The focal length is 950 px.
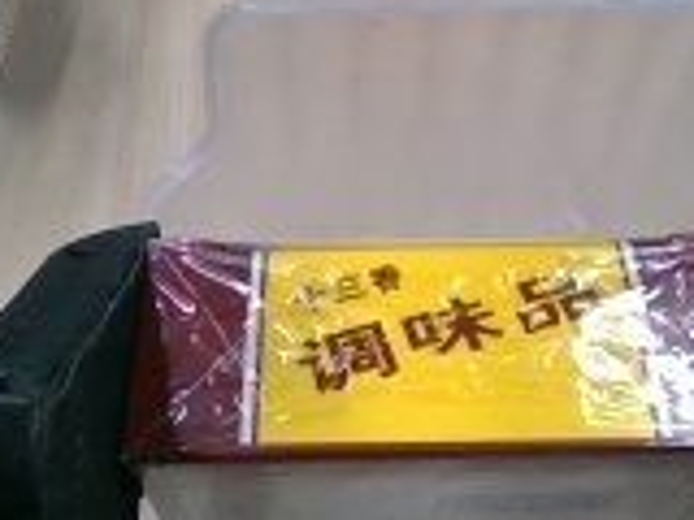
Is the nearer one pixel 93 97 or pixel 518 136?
pixel 518 136

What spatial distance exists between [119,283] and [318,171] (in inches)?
5.77

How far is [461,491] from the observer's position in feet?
0.259

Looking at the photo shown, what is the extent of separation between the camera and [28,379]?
6.5 centimetres

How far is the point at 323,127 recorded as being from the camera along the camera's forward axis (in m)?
0.210

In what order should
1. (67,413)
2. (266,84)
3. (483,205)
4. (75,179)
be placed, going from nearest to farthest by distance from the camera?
(67,413)
(266,84)
(483,205)
(75,179)

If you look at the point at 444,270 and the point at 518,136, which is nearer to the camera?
the point at 444,270

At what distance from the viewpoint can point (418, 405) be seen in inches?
2.89

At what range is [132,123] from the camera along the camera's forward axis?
284 millimetres

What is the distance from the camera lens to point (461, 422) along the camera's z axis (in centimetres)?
7.3

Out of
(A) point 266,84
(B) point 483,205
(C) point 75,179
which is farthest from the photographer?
(C) point 75,179

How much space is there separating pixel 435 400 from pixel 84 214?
0.211 m

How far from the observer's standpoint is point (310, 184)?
0.226m

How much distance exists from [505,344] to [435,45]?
12.6 centimetres

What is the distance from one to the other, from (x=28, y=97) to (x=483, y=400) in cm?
24.9

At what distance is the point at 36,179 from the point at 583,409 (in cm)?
23.0

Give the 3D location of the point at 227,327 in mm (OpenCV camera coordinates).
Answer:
(-10, 5, 77)

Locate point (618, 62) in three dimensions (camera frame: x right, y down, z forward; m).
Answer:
(0.057, -0.042, 0.197)

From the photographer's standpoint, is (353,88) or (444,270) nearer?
(444,270)

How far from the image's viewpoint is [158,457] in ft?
0.238

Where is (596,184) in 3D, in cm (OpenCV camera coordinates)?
(6.0, -1.9, 22.8)

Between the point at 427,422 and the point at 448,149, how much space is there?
0.151 meters

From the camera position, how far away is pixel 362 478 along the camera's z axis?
7.6 centimetres
